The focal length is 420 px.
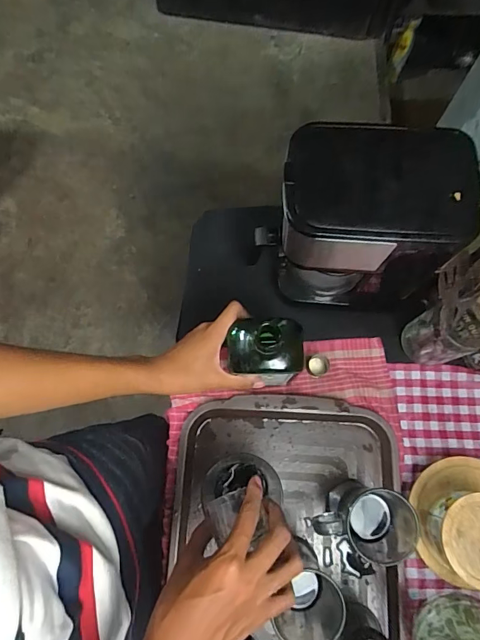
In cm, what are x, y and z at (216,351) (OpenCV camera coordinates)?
(-2.7, 3.5, 47.8)

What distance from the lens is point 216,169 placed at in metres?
1.609

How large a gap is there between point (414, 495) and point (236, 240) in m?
0.454

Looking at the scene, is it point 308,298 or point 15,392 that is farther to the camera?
point 308,298

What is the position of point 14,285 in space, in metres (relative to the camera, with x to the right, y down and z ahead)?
(-0.759, -0.114, 1.432)

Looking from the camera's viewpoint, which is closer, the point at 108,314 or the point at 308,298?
the point at 308,298

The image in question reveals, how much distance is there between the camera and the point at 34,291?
143.2cm

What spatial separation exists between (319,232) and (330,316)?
25.6 cm

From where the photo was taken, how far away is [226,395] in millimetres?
618

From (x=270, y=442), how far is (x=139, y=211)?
1.165 metres

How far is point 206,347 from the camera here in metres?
0.476

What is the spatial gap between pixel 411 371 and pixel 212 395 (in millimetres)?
303

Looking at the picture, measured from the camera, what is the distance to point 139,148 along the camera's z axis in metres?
1.639

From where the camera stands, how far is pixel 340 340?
0.656 m

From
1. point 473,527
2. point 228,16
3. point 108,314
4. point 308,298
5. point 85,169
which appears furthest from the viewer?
point 228,16

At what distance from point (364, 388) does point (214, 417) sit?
0.742 ft

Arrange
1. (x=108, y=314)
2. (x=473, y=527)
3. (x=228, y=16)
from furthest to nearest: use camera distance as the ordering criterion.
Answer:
(x=228, y=16)
(x=108, y=314)
(x=473, y=527)

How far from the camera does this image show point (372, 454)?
602mm

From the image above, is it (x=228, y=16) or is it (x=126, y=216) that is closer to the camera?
(x=126, y=216)

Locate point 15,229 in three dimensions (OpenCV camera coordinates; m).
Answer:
(-0.789, -0.320, 1.499)

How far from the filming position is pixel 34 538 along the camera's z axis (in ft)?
1.141

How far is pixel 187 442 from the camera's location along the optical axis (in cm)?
60.3

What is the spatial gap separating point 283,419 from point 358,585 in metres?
0.234
